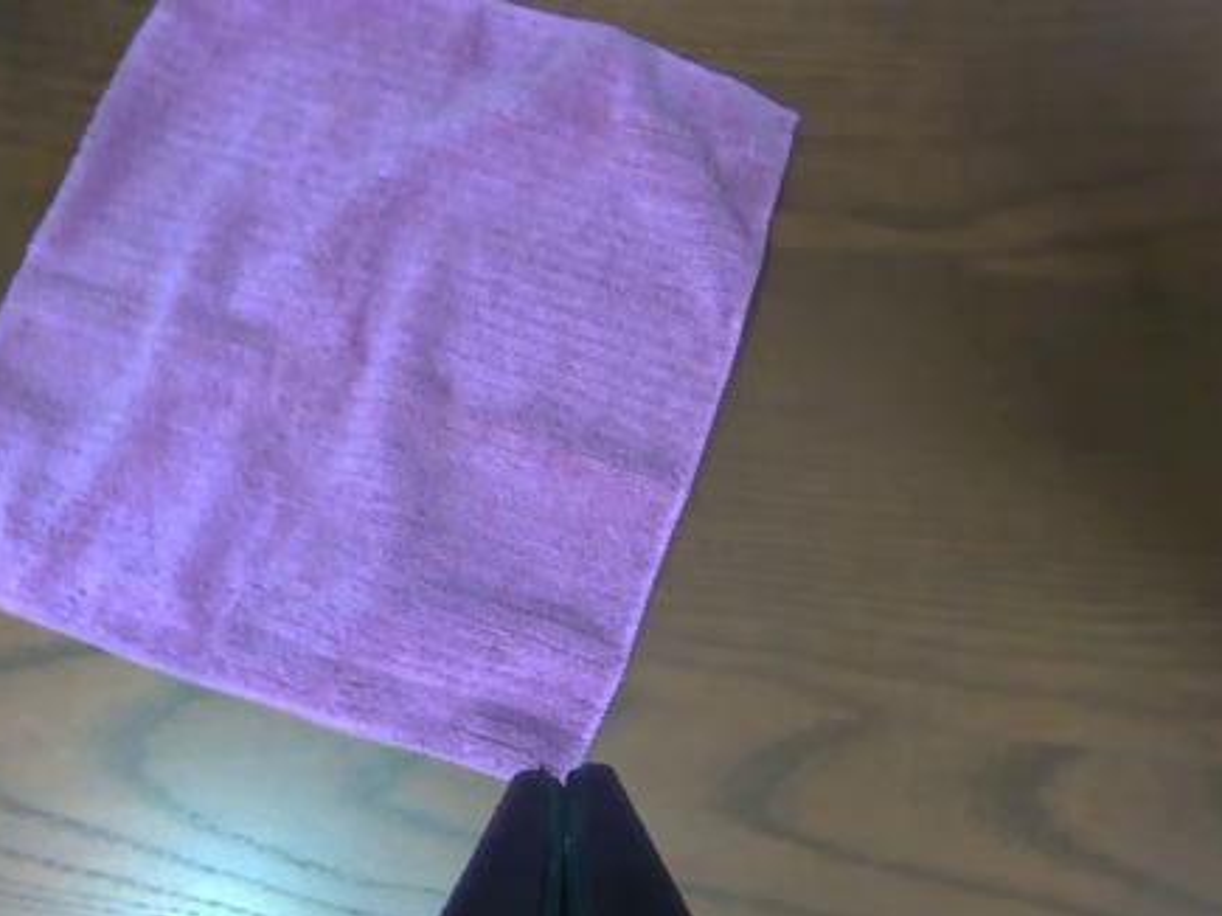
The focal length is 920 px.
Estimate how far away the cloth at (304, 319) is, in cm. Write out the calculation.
Actual size ≈ 28.8 cm
Endpoints: (41, 226), (697, 459)
Size in the image = √((697 − 41)² + (459 − 226)²) = 696 px
Distance from the camera = focal length × actual size / size in the image = 920 × 28.8 / 696 = 38.1 cm
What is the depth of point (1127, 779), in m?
0.325
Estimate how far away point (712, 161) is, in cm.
36.8
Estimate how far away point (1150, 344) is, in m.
0.349
